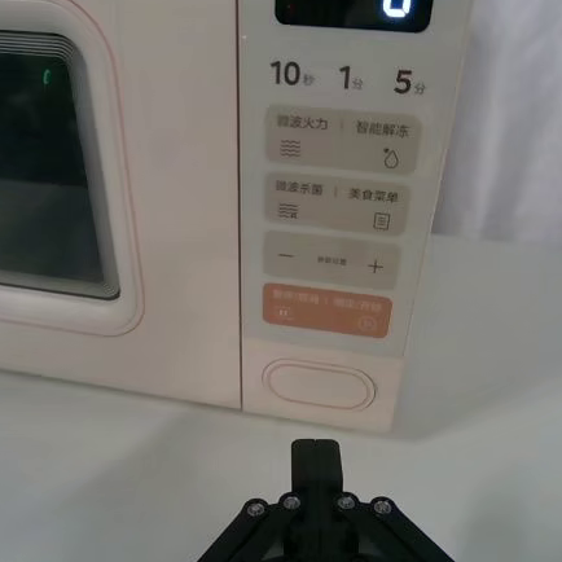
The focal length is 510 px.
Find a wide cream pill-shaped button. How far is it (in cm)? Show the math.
Location: (320, 382)
Edges: (263, 377), (374, 393)
Size in the image = sqrt((374 - 263)^2 + (393 - 377)^2) = 112 px
Actual size ≈ 5.7 cm
Depth = focal length * actual size / size in the image = 510 * 5.7 / 112 = 26.0 cm
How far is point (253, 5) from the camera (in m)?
0.17
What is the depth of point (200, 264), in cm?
23.5
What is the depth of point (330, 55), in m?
0.18
